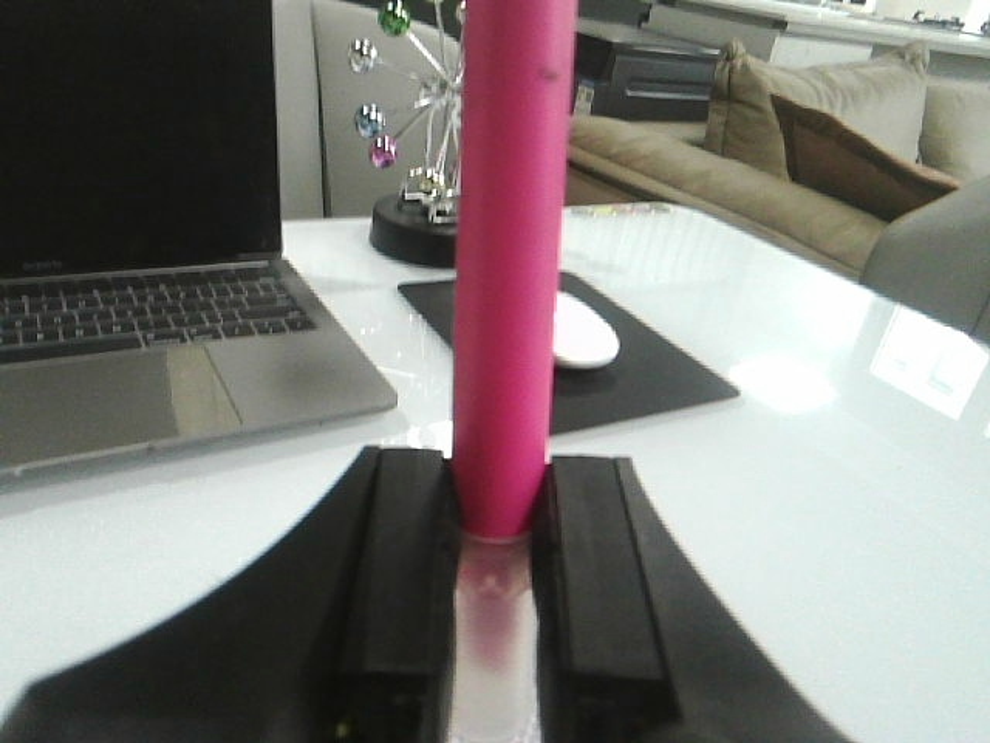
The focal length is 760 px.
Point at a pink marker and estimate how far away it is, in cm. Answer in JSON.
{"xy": [517, 39], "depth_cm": 8.8}
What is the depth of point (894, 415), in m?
0.509
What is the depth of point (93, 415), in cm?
36.5
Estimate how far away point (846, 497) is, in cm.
41.7
